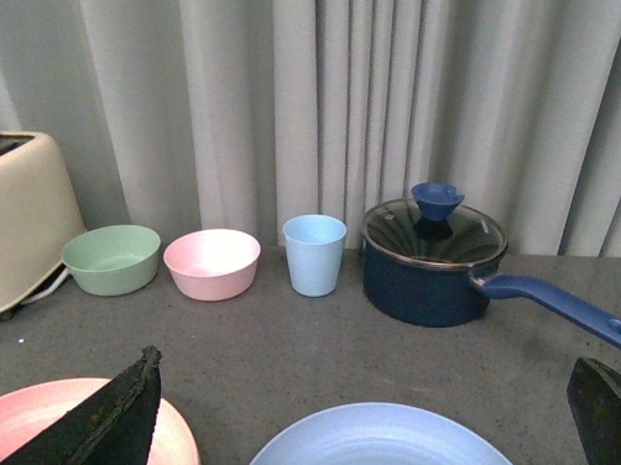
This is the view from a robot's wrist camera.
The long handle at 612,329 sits 0.40 m from the gripper's fingertips.
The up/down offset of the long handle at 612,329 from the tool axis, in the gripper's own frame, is 0.19 m down.
